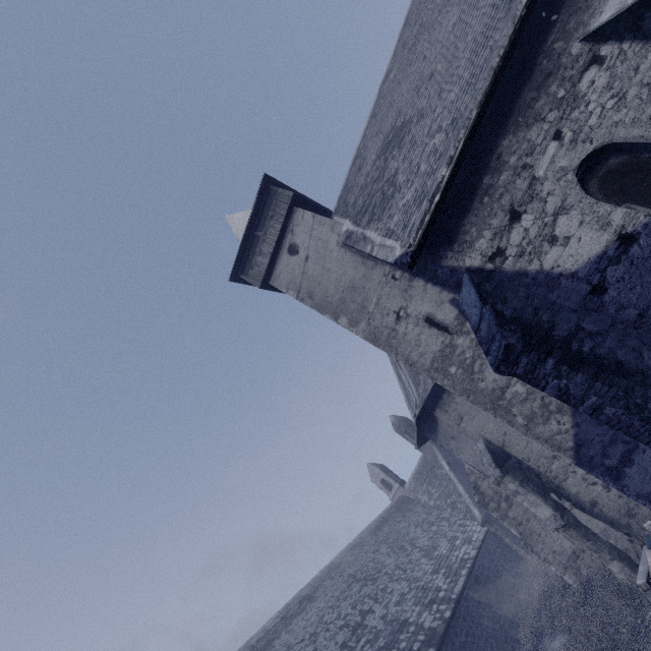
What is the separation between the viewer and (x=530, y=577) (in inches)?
690

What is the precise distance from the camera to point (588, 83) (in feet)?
16.4

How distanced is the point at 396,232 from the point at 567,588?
48.7 feet

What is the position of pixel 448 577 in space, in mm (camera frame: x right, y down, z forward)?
(6049, 12423, 16062)

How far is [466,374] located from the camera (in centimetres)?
817

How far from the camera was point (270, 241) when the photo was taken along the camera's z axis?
12.5 m

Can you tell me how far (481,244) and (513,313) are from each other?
61.4 inches

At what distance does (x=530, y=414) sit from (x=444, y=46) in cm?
892

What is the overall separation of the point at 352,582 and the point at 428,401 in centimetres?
1289

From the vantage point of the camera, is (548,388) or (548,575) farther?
(548,575)

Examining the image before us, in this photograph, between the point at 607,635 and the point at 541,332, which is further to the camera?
the point at 607,635

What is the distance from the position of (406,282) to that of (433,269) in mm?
2931

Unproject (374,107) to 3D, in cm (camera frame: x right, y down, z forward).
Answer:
(178, -789, 1177)

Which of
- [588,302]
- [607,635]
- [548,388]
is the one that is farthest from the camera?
[607,635]

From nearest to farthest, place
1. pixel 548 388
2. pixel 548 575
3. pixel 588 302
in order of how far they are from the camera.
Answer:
pixel 548 388, pixel 588 302, pixel 548 575

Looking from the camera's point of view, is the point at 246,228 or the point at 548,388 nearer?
the point at 548,388

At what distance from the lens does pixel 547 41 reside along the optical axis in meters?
5.34

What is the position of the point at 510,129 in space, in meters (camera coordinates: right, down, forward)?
(3.19, -3.38, 5.62)

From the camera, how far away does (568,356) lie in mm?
4324

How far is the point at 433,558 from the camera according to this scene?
59.2 ft

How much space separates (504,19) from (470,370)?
22.9 feet

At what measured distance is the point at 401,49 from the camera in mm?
10820

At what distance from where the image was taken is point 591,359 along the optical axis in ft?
14.0
